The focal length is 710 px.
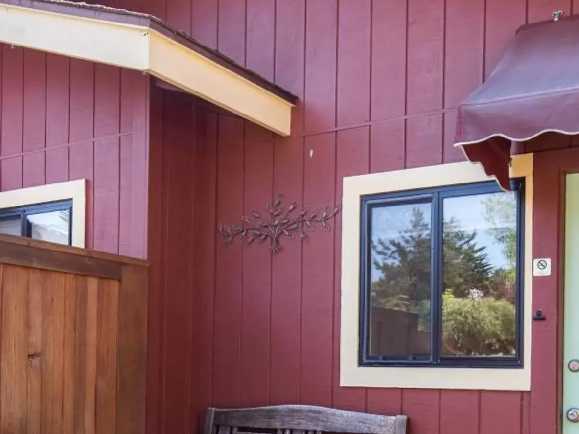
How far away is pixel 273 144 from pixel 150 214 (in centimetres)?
87

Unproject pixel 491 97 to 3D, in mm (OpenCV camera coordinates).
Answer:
(897, -525, 3082)

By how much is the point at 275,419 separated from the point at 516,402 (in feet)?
4.71

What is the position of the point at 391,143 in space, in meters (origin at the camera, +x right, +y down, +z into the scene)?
(0.59, -0.42, 4.01)

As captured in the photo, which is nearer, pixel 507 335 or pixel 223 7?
pixel 507 335

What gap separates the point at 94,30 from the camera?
3973 millimetres

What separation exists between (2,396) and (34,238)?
153 cm

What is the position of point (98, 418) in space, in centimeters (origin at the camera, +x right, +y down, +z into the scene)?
(-102, 109, 392)

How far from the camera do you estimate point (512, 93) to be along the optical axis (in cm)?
304

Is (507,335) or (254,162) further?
(254,162)

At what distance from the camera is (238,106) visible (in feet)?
13.6

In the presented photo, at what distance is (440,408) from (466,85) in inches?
68.1

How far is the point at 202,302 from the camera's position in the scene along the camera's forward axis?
184 inches

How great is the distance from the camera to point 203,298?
15.3 feet

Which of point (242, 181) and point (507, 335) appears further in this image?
point (242, 181)

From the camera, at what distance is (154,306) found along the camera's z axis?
4.39 m

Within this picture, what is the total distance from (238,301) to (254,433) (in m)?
0.82

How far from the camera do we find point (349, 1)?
4313 millimetres

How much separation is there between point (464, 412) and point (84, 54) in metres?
2.80

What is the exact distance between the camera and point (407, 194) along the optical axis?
3914 millimetres

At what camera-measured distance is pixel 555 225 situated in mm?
3409
